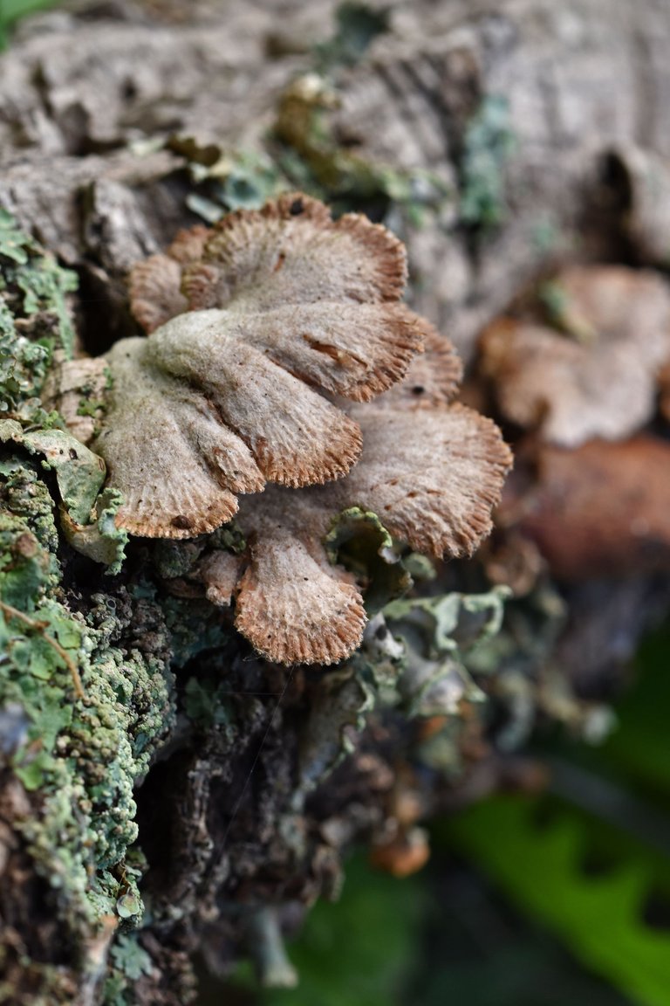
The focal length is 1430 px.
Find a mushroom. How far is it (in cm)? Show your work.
Location: (292, 416)
Endpoints: (228, 219), (357, 646)
Size in the image = sqrt((357 - 228)^2 + (646 - 219)^2) = 446 px
Actual size: about 4.0 cm
Distance from the camera = focal length * actual size / size in the image = 1430 * 4.0 / 446 = 12.8 cm
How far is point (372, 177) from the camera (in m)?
0.163
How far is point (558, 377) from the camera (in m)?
0.182
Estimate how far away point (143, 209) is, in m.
0.153
